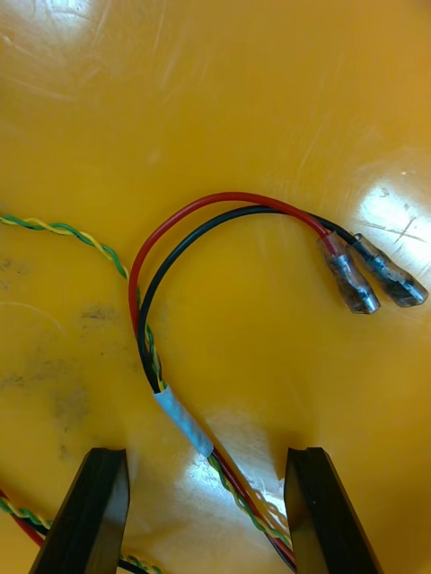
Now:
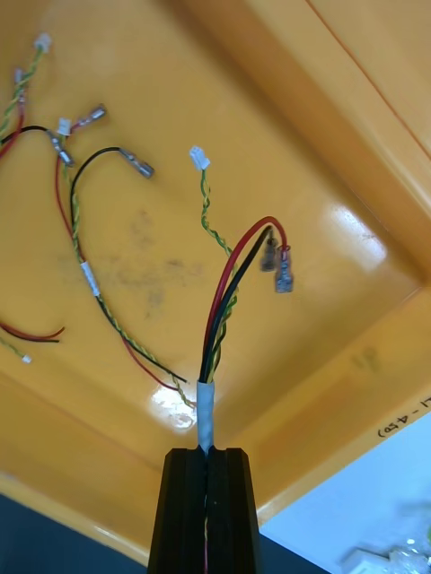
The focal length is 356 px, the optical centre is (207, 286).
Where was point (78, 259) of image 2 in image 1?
out of view
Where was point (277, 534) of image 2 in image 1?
out of view
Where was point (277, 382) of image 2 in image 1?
[390, 546]
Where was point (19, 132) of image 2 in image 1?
out of view
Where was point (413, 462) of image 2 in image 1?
out of view
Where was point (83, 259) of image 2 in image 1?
out of view
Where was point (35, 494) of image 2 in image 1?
out of view
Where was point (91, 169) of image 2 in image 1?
out of view
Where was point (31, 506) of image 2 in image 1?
out of view
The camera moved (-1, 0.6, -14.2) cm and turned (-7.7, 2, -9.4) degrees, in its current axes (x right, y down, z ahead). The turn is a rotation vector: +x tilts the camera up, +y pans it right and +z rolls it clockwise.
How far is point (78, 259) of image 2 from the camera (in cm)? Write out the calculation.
Match in image 1: out of view, so can't triangulate
Estimated depth ≈ 22.8 cm
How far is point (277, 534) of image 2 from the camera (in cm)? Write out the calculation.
Match in image 1: out of view, so can't triangulate
Estimated depth ≈ 36.2 cm
